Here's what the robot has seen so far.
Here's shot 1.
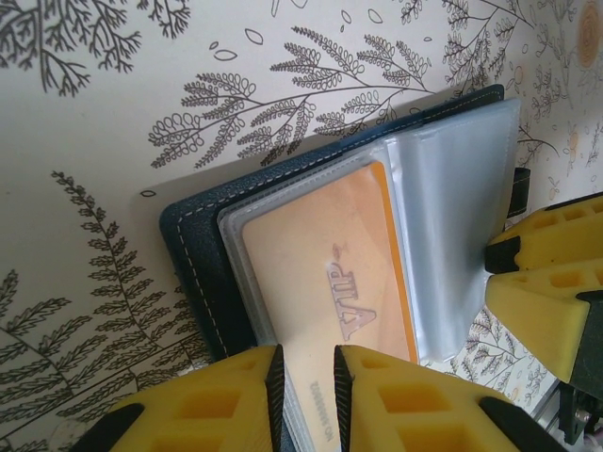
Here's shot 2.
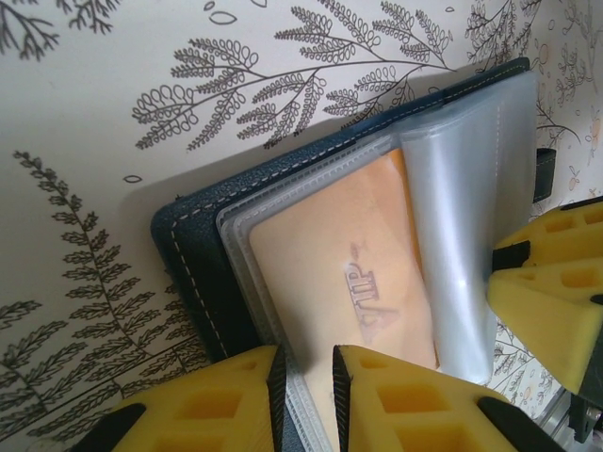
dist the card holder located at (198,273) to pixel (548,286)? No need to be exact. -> ~11 cm
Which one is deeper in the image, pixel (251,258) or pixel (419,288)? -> The farther one is pixel (419,288).
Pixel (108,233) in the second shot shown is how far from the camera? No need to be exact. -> Around 7 cm.
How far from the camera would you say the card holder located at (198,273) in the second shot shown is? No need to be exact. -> Looks like 8 cm.
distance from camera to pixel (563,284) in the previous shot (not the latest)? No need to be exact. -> It's 13 cm away.
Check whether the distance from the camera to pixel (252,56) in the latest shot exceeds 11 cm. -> Nope.
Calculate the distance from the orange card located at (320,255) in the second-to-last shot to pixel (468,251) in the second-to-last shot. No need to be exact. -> I'd say 8 cm.
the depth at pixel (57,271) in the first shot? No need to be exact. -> The camera is 8 cm from pixel (57,271) in the first shot.
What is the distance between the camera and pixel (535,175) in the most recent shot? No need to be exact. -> Looks like 16 cm.
